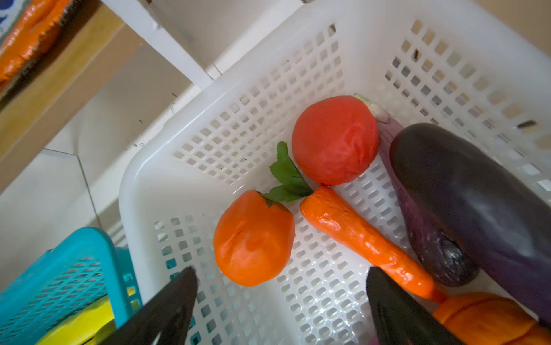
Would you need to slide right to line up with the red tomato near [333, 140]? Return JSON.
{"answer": true}
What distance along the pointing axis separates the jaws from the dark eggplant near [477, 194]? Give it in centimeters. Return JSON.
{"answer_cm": 2.5}
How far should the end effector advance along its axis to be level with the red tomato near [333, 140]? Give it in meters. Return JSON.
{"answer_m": 0.079}
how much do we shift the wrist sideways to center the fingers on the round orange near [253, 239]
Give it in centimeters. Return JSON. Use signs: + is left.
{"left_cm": 2.1}
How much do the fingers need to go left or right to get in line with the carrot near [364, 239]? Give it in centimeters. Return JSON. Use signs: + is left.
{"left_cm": -7.1}
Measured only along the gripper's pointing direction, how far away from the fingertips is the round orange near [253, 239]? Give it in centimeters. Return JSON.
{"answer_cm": 4.9}
